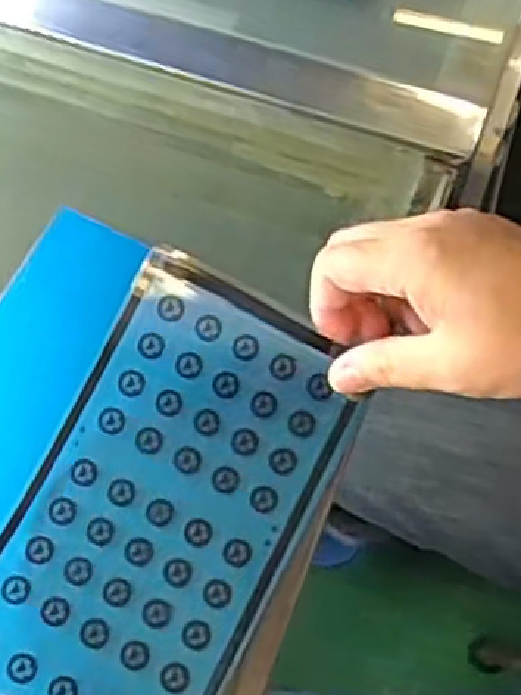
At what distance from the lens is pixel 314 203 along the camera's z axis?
463 millimetres

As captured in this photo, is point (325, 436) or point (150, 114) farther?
point (150, 114)

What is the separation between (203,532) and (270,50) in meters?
0.24

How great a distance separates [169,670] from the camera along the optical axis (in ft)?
1.27

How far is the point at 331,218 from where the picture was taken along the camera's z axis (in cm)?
46.1

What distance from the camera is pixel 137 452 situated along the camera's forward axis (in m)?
0.41

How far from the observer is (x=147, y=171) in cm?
47.1

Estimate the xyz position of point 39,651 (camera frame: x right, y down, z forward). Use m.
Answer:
(-0.089, 0.121, 0.382)

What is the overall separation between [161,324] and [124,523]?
86 mm

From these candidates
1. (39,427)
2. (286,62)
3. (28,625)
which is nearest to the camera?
(28,625)

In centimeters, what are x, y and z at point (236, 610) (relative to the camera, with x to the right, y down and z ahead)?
(-1.1, 10.8, 39.6)

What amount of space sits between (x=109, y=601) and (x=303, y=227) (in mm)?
193

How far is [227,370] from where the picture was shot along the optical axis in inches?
16.53

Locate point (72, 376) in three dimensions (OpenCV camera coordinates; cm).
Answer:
(-8.8, 1.3, 44.3)

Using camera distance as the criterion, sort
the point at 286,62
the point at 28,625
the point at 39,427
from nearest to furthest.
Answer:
the point at 28,625 < the point at 39,427 < the point at 286,62

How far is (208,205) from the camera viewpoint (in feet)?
1.52

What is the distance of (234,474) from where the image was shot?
1.356 feet

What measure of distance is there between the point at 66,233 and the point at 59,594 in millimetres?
166

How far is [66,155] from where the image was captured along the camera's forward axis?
1.550 feet

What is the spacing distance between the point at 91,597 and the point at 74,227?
0.558 feet

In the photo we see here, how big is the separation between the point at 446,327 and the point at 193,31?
0.714ft

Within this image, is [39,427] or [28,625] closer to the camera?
[28,625]
